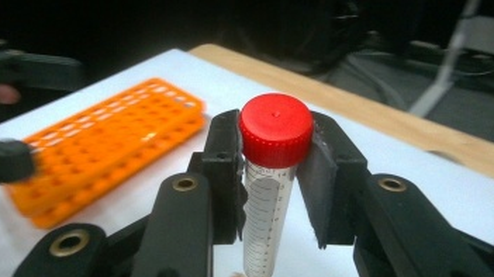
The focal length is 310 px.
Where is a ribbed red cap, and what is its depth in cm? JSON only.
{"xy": [276, 118], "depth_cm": 8.6}
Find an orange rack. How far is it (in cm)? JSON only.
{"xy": [103, 144], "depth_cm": 36.8}
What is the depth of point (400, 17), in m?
1.626
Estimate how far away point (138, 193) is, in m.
0.365
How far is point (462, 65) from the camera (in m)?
1.765
